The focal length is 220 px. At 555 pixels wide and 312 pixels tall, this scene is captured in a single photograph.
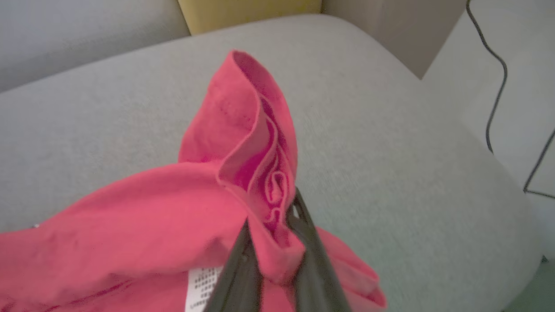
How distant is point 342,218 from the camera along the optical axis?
19.5 cm

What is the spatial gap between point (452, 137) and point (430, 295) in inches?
6.16

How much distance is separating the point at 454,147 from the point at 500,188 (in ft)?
0.172

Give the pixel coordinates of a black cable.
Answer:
[505,72]

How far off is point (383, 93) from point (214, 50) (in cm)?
25.7

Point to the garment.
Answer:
[122,217]

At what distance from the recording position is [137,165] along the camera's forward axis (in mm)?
232

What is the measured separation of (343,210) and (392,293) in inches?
2.74

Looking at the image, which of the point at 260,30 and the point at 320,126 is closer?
the point at 320,126

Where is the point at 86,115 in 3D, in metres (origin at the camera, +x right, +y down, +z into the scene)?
(-0.250, -0.053, 0.282)

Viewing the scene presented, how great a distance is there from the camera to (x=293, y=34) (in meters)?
0.364

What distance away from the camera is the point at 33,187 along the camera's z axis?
0.226 meters

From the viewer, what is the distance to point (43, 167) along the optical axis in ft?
0.788

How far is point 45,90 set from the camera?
12.86 inches

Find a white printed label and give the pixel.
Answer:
(203, 280)

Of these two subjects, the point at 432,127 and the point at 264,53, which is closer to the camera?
the point at 432,127

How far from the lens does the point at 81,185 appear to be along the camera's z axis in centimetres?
22.3

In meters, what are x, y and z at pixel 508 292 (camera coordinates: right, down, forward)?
(0.176, 0.104, 0.160)

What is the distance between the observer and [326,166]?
223mm

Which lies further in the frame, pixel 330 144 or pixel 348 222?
pixel 330 144
